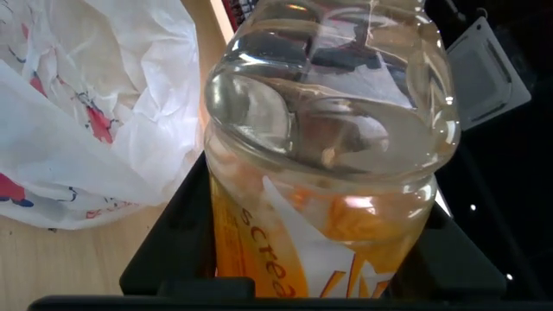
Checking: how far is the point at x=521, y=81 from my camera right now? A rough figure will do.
It's 2.01 metres away.
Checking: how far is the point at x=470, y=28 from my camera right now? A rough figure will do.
It's 2.21 metres away.
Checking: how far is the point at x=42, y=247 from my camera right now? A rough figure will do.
It's 0.17 metres away.
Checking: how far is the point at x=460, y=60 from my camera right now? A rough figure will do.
It's 2.28 metres away.
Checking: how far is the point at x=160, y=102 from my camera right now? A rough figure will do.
It's 0.37 metres away.
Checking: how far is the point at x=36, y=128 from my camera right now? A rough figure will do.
It's 0.15 metres away.
